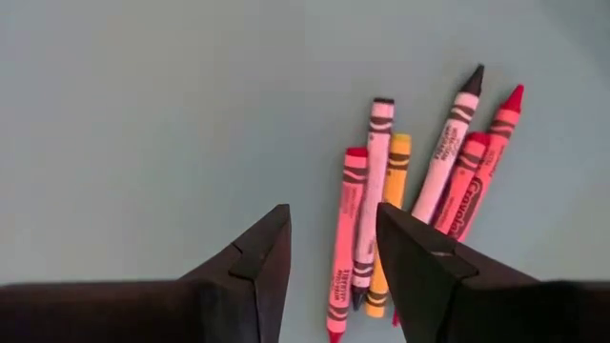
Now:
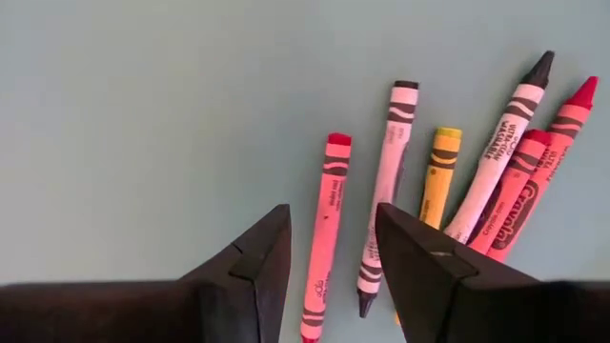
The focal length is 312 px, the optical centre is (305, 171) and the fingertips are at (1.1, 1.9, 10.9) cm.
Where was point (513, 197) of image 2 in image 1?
[461, 192]
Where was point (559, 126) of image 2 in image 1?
[496, 128]
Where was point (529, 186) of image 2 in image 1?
[474, 182]
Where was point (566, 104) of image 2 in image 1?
[500, 109]
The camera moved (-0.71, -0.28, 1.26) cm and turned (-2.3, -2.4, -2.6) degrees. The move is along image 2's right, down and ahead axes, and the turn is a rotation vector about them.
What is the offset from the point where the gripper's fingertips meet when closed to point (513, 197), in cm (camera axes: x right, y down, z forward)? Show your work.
Match in image 1: (461, 192)
Lens distortion: small
Without the rotation = (461, 192) rotated by (2.3, 2.4, 2.6) degrees = (476, 187)
Shift in x = 476 - 513 = -37 px
Pixels from centre = 476 - 305 = 171 px
Depth = (focal length · move right - pixels from centre · move ahead) / shift = (312 · (-0.71) - 171 · 1.26) / (-37) = (-221.52 - 215.46) / (-37) = -436.98 / (-37) = 11.8 cm
Right of the camera = (x - centre x) · depth / focal length = (513 - 305) · 11.8 / 312 = 7.9 cm
Down from the camera = (y - centre y) · depth / focal length = (197 - 171) · 11.8 / 312 = 1.0 cm
Offset = (right, down, depth) - fingertips = (7.9, 1.0, 11.8) - (1.1, 1.9, 10.9) = (6.8, -0.9, 0.9) cm
Would closing now pinch that exact spot? no
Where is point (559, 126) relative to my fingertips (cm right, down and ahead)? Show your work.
Match in image 1: (496, 128)
Lens distortion: small
Without the rotation = (496, 128) rotated by (2.3, 2.4, 2.6) degrees = (518, 123)
Shift in x = 518 - 559 = -41 px
Pixels from centre = 518 - 305 = 213 px
Depth = (focal length · move right - pixels from centre · move ahead) / shift = (312 · (-0.71) - 213 · 1.26) / (-41) = (-221.52 - 268.38) / (-41) = -489.9 / (-41) = 11.9 cm
Right of the camera = (x - centre x) · depth / focal length = (559 - 305) · 11.9 / 312 = 9.7 cm
Down from the camera = (y - centre y) · depth / focal length = (126 - 171) · 11.9 / 312 = -1.7 cm
Offset = (right, down, depth) - fingertips = (9.7, -1.7, 11.9) - (1.1, 1.9, 10.9) = (8.6, -3.6, 1.0) cm
Would closing now pinch that exact spot? no
